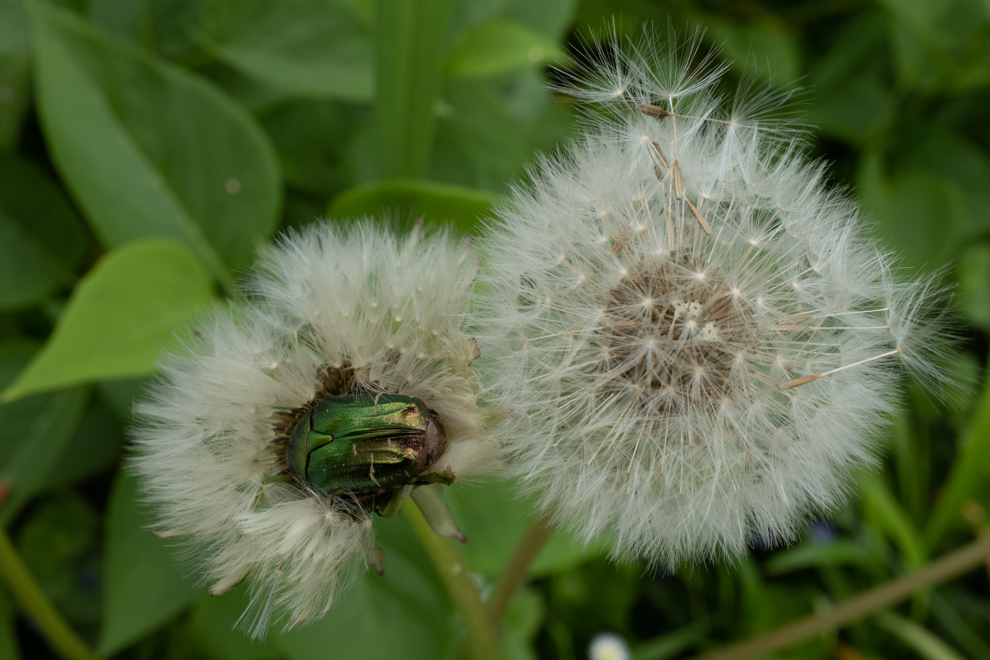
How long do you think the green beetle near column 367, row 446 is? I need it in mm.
15
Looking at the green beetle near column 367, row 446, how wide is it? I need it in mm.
11
